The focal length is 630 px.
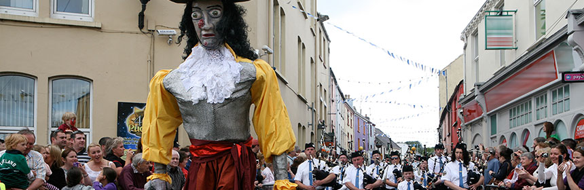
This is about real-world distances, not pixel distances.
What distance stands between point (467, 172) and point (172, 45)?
20.4ft

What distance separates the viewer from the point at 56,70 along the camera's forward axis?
1145 cm

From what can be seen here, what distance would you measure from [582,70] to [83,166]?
9260 mm

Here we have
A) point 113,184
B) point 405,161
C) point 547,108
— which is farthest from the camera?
point 547,108

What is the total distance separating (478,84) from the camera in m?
24.7

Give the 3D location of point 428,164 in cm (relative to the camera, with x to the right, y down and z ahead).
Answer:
(305, 155, 1403)

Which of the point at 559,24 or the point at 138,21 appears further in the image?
the point at 559,24

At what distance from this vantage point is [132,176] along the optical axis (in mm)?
7336

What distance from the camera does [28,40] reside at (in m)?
11.3

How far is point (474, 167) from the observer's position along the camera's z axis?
40.5 feet

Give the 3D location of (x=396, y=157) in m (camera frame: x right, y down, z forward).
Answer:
(2.25, 1.36, 13.58)

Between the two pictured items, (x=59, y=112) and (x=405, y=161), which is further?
(x=405, y=161)

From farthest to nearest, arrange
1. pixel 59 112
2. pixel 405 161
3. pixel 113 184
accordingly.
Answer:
pixel 405 161
pixel 59 112
pixel 113 184

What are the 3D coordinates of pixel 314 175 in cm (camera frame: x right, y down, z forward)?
(43, 151, 1182)

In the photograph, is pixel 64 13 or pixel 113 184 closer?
pixel 113 184

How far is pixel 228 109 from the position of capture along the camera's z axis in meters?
3.99

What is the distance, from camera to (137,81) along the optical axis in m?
11.9

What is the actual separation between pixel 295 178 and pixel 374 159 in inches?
97.6

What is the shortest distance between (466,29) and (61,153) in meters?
23.0

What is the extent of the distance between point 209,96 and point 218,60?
0.30 metres

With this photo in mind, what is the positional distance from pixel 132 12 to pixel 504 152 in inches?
308

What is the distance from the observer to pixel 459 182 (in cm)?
1212

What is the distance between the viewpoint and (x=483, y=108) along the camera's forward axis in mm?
24688
